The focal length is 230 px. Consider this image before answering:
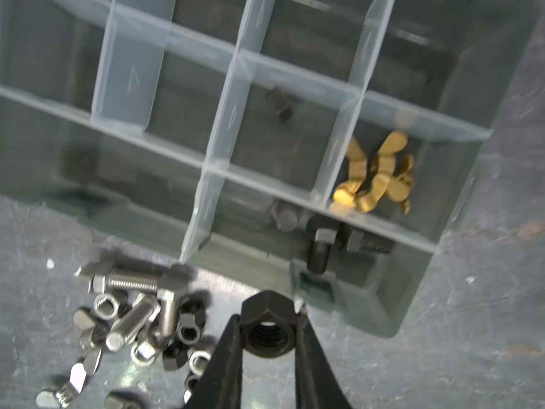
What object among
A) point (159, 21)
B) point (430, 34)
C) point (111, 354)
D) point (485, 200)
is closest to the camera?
point (159, 21)

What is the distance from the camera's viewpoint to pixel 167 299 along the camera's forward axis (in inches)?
7.53

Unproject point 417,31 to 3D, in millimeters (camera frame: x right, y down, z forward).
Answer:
(103, -116, 163)

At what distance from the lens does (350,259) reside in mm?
199

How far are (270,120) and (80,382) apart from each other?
29.9cm

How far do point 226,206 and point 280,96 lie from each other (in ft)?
0.30

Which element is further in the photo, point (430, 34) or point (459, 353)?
point (459, 353)

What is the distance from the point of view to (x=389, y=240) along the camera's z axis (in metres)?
0.18

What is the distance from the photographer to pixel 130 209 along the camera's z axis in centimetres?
19.5

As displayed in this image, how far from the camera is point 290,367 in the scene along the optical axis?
22.3 cm

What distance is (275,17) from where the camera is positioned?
0.17 m

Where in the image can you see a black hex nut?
[266, 329]

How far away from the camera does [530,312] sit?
0.20m

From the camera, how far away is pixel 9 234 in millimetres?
216

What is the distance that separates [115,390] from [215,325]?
5.09 inches

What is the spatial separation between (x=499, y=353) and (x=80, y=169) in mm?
396

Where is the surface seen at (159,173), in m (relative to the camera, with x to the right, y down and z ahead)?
(-0.096, -0.025, 0.195)

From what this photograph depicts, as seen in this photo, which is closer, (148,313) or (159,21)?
(159,21)
